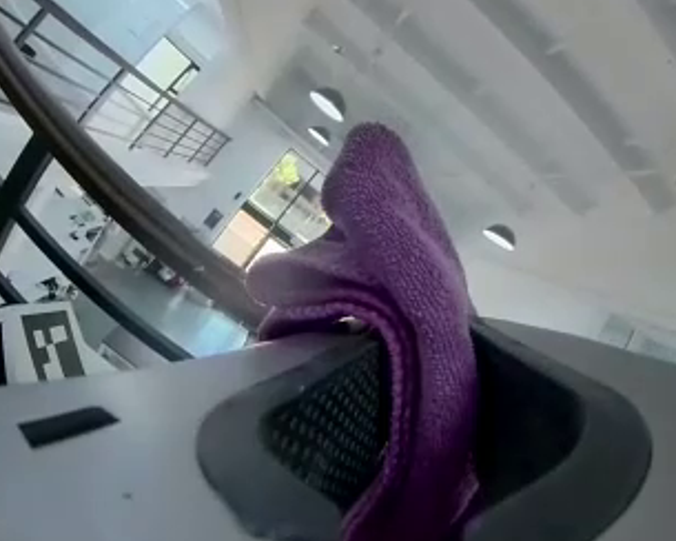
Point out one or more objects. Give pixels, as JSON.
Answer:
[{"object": "cloth", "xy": [400, 287]}]

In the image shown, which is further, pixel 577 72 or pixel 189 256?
pixel 577 72

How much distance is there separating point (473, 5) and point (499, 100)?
1743 mm

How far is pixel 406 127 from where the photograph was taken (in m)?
5.897

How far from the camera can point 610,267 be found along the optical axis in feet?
13.552

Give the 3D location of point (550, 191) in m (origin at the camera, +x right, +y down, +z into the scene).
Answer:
(3.565, -1.163, 4.822)

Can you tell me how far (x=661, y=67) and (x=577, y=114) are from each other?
119.2cm

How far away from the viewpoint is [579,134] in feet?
10.892

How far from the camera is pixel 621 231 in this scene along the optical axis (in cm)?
407.5

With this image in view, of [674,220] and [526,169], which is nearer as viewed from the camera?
[674,220]

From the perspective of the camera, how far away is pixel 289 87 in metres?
6.926

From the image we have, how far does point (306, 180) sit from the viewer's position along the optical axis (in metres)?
8.189

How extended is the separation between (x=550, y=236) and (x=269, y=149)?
6.510m

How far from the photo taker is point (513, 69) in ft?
10.241

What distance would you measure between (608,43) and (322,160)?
22.695 ft

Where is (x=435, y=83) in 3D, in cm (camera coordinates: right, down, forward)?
(133.8, -267.3, 417.1)

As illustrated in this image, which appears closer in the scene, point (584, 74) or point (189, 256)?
point (189, 256)

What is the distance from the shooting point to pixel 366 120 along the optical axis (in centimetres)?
675.4
